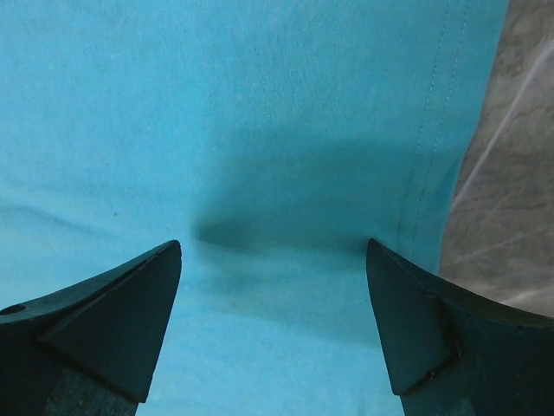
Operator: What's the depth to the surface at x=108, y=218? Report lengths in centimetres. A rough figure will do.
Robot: Approximately 17 centimetres.
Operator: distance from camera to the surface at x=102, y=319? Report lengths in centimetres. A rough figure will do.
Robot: Approximately 9 centimetres.
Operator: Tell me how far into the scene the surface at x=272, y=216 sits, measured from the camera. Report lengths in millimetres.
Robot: Approximately 153 millimetres.
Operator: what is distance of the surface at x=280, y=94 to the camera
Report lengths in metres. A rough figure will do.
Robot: Approximately 0.13 metres.
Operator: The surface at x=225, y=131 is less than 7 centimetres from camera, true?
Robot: No.
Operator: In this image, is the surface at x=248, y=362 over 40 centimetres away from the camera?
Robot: No.
